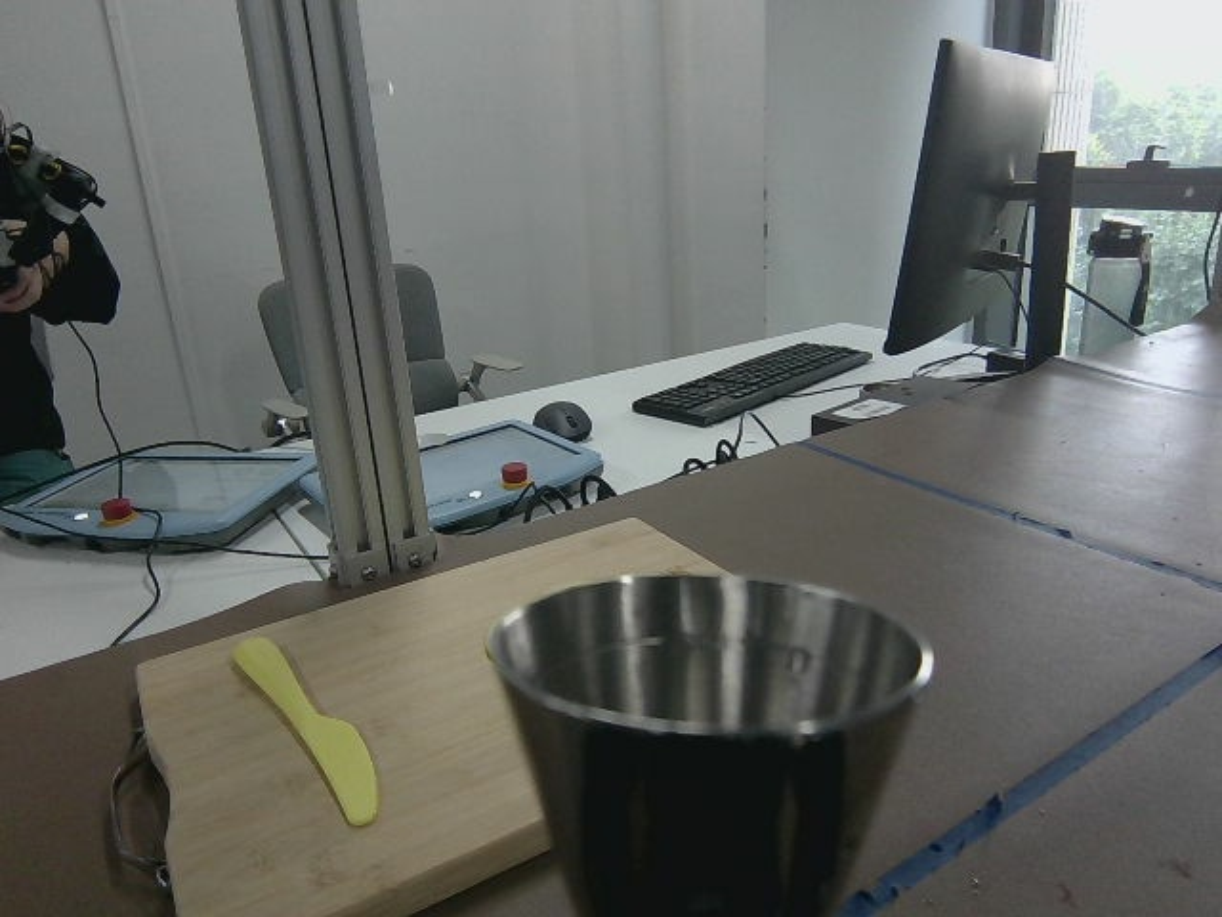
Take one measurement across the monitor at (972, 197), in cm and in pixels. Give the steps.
Actual span ≈ 31.0 cm
Edges: (948, 330), (999, 52)
Span in pixels = √((999 - 948)² + (330 - 52)²) = 283 px
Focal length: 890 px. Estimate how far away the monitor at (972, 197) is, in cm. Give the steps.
Depth = focal length × actual span / span in pixels = 890 × 31.0 / 283 = 97.5 cm
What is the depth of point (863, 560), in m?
0.60
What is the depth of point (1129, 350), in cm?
106.8
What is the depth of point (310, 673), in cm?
47.1
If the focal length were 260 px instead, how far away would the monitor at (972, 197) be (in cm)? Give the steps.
Depth = focal length × actual span / span in pixels = 260 × 31.0 / 283 = 28.5 cm
